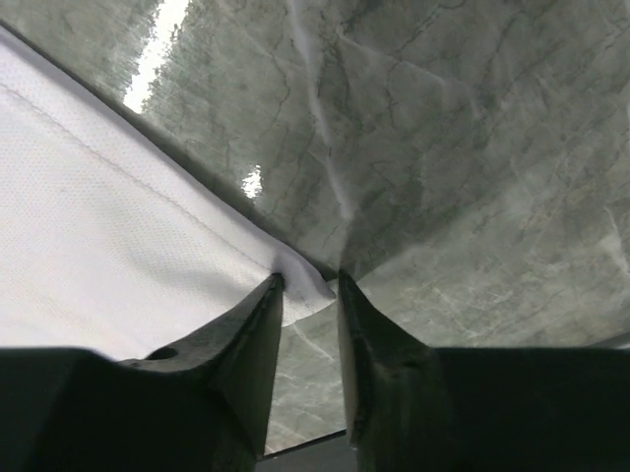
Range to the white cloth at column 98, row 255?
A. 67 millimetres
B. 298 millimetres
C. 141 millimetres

C

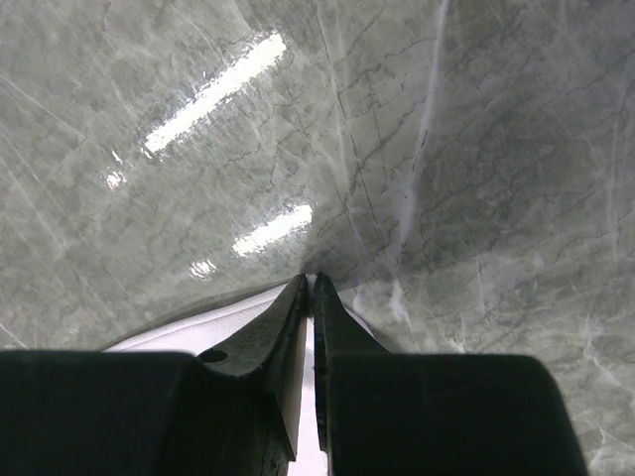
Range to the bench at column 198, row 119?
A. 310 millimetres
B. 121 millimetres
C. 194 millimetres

B

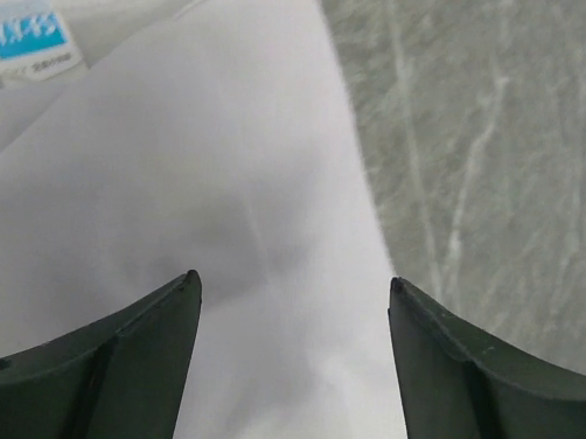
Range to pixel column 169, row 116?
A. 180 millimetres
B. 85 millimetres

A

